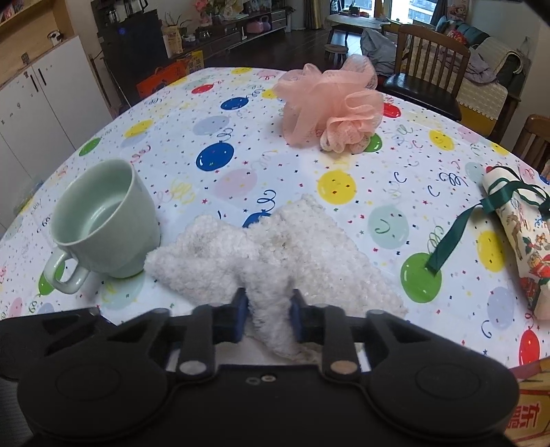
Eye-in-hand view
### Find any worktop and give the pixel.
<213, 124>

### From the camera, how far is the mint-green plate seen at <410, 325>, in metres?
can't see any mint-green plate

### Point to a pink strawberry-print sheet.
pink strawberry-print sheet not visible

